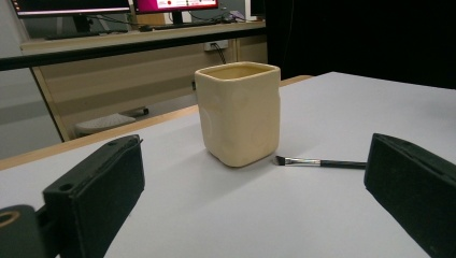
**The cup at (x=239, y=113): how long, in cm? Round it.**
14 centimeters

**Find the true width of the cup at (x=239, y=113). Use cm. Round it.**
10 centimeters

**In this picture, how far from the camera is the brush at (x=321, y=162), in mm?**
273 millimeters

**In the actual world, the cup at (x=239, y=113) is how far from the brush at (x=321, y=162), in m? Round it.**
0.12 meters

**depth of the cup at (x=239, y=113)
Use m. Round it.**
0.24 meters

